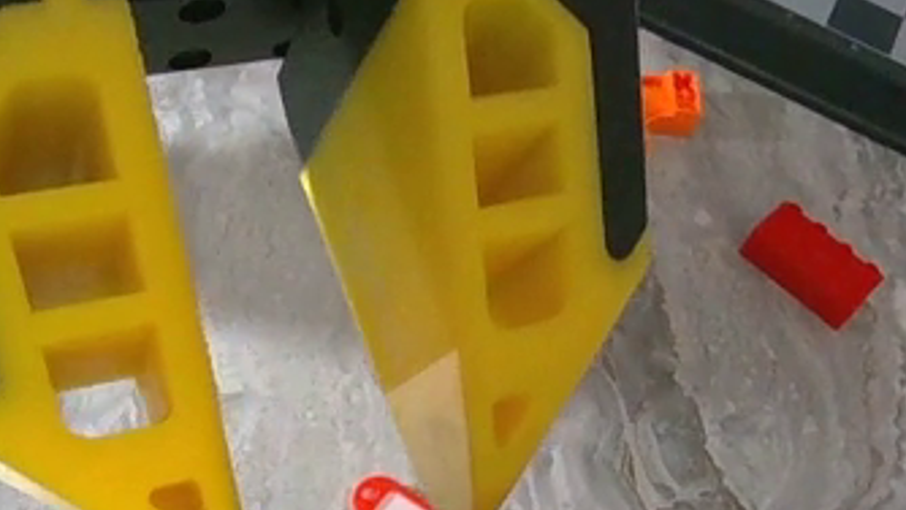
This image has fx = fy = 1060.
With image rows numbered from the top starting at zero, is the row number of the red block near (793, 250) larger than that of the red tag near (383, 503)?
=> No.
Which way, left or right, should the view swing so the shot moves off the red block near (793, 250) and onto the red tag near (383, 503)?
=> Left.
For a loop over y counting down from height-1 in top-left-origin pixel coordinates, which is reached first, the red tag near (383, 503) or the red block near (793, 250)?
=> The red tag.
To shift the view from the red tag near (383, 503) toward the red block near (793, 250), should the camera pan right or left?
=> Right.
